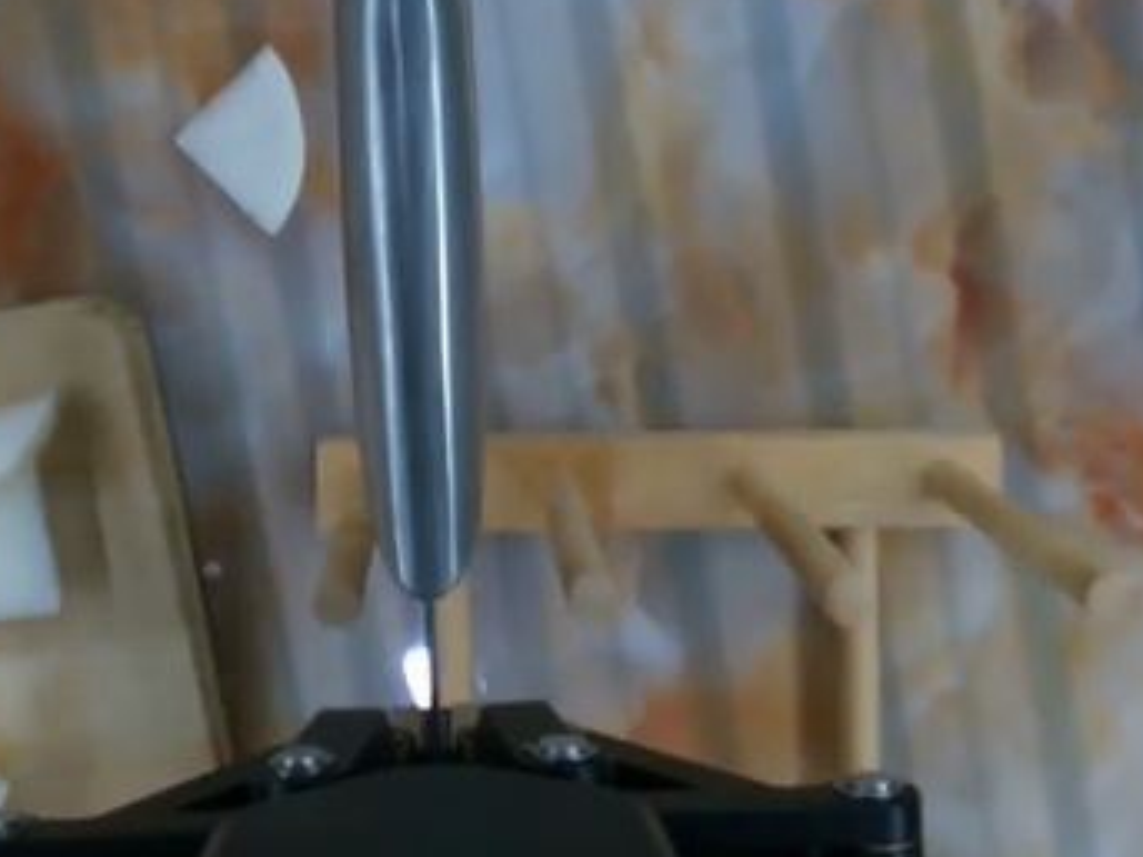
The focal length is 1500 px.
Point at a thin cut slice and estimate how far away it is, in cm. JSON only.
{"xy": [244, 141], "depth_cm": 35.1}
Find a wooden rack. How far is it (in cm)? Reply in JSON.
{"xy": [911, 475], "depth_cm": 34.7}
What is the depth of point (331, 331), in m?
0.359
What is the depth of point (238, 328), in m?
0.359
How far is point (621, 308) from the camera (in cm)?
35.7
